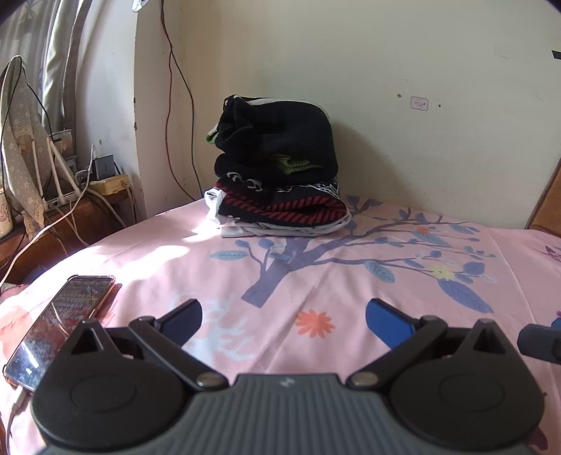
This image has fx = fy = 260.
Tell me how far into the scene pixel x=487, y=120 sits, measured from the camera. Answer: Approximately 13.4 inches.
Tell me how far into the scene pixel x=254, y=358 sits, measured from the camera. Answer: Approximately 7.0 inches.
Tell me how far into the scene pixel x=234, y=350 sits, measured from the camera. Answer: Approximately 7.2 inches.
